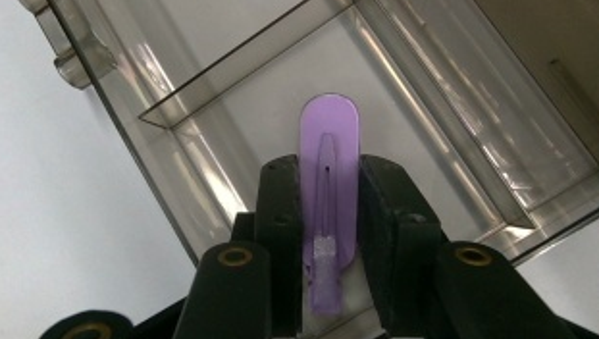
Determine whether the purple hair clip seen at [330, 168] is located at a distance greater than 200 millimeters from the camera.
No
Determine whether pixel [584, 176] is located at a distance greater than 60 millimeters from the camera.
Yes
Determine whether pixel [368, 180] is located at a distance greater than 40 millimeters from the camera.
Yes
